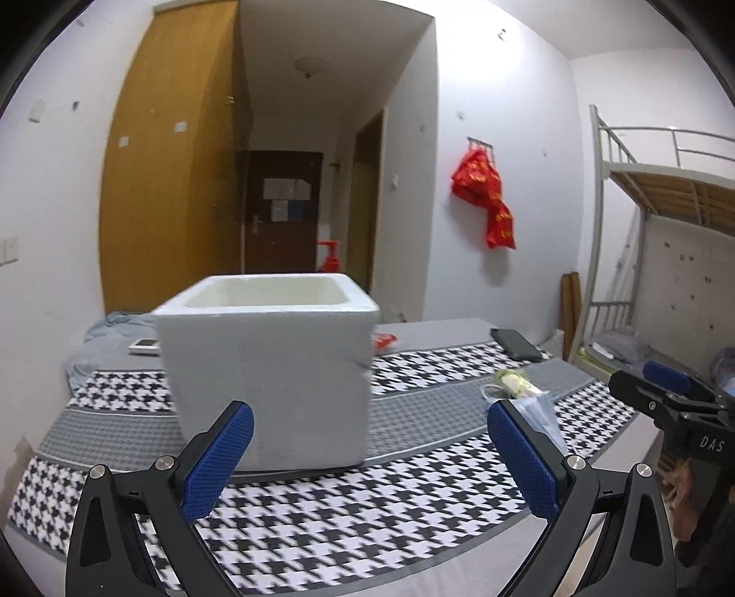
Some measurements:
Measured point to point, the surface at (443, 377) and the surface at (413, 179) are 1.51 m apart.
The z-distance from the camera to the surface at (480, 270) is 1.63 m.
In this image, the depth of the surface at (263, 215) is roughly 3.46 m.
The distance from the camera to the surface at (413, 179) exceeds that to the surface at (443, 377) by 1.15 m.
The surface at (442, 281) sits 1.56 m from the camera.
